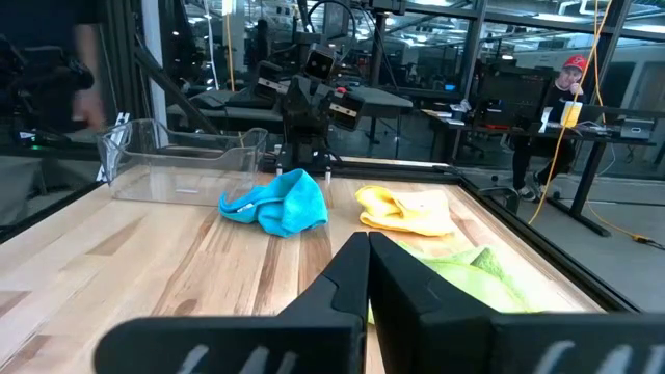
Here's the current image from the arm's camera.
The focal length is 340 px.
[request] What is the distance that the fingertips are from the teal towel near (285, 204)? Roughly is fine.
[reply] about 396 mm
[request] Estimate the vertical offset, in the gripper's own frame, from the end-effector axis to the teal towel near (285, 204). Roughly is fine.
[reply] down 140 mm
